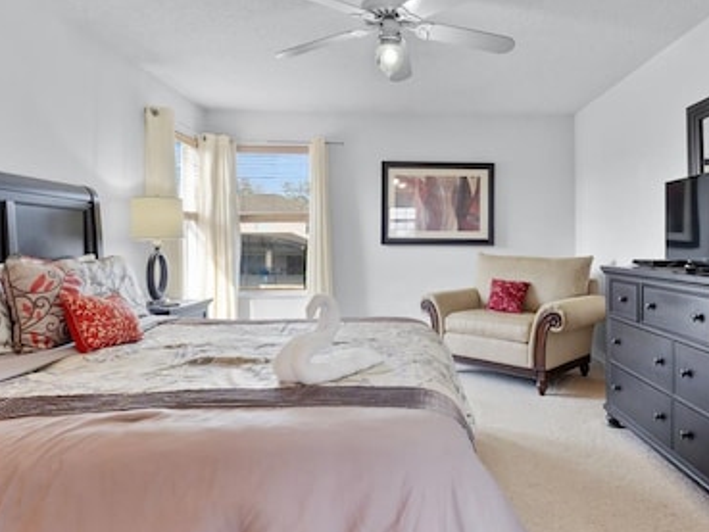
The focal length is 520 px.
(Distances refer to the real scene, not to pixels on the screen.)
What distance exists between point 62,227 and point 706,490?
3455mm

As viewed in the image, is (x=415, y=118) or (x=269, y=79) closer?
(x=269, y=79)

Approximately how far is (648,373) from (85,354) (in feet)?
8.45

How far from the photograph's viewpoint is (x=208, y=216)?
5.13 meters

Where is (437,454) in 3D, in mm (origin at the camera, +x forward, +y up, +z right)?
(1150, -409, 190)

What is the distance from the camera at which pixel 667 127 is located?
3241mm

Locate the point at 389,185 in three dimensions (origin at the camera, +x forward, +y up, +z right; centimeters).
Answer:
(525, 84, 39)

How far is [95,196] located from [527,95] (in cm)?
345

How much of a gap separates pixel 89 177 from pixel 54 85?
579 millimetres

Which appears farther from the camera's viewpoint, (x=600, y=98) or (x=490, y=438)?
(x=600, y=98)

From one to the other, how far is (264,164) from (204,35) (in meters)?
2.10

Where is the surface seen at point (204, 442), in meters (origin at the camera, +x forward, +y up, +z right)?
(1.19, -0.37, -0.31)

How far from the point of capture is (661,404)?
7.98 ft

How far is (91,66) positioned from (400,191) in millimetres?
2855

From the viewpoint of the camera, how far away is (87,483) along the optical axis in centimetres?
117

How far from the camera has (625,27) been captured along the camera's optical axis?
2.90 metres

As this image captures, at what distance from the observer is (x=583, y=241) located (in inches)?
194

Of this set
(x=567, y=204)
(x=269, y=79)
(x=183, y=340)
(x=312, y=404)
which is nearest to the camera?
(x=312, y=404)

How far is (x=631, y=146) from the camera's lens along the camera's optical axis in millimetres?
3808

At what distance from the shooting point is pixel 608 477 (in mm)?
2431

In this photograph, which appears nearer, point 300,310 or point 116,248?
point 116,248

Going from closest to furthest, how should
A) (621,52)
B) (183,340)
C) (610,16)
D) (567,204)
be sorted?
1. (183,340)
2. (610,16)
3. (621,52)
4. (567,204)

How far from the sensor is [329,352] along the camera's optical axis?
1916 millimetres
